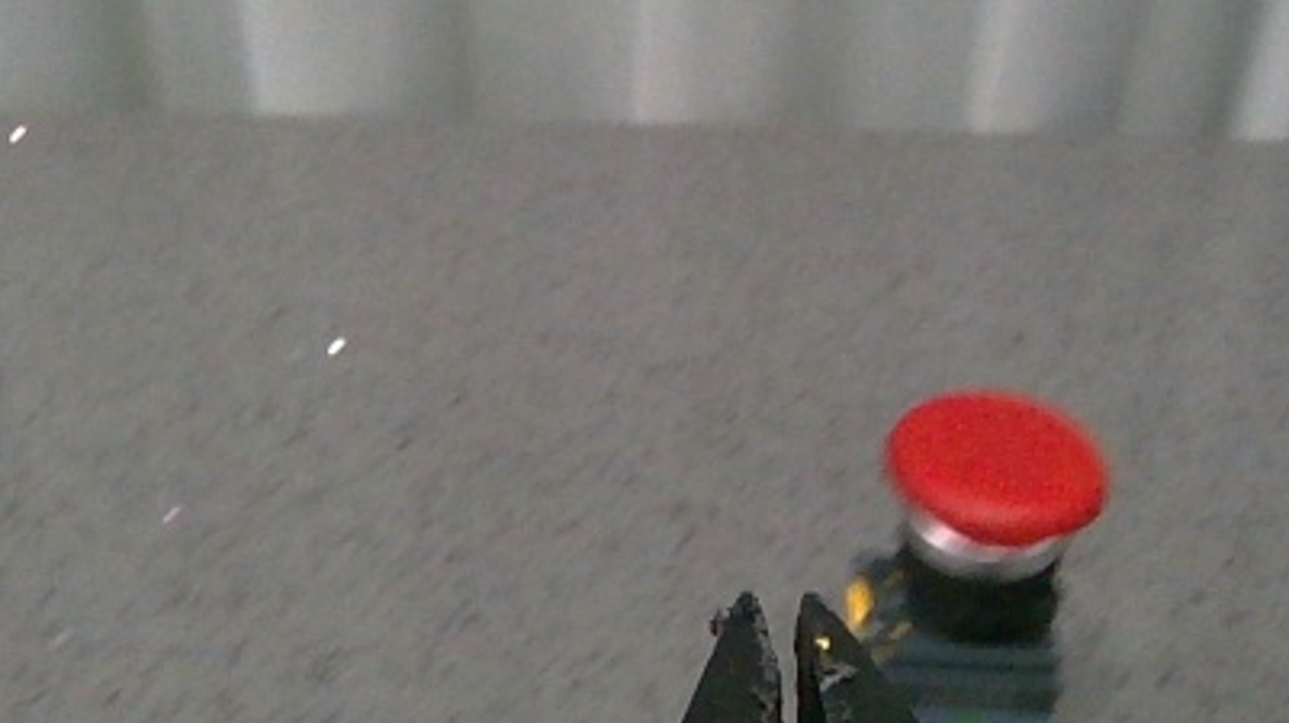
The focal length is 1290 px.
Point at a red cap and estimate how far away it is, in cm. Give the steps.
Location: (994, 464)
Endpoints: (889, 454), (1102, 484)
Size in pixels = sqrt((1102 - 889)**2 + (484 - 454)**2) = 215 px
Physical size ~ 3.6 cm
Distance = focal length * physical size / size in pixels = 1290 * 3.6 / 215 = 21.6 cm
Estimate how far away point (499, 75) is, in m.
0.570
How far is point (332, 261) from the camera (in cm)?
45.8
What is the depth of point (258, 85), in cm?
56.4
